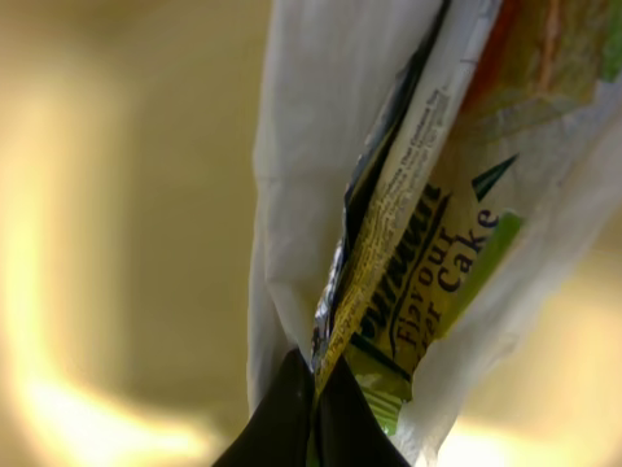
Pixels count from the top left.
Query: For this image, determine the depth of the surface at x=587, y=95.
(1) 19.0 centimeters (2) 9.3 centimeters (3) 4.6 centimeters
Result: (2)
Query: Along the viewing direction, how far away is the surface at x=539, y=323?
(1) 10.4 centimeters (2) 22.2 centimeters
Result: (1)
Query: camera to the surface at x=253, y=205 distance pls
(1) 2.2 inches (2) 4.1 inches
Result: (2)
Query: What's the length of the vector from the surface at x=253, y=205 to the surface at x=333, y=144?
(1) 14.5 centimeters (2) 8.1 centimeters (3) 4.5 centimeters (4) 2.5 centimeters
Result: (4)
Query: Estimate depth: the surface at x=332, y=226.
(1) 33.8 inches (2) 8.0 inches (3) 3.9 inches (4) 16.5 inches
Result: (3)
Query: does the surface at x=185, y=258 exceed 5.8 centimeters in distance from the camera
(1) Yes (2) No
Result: (1)
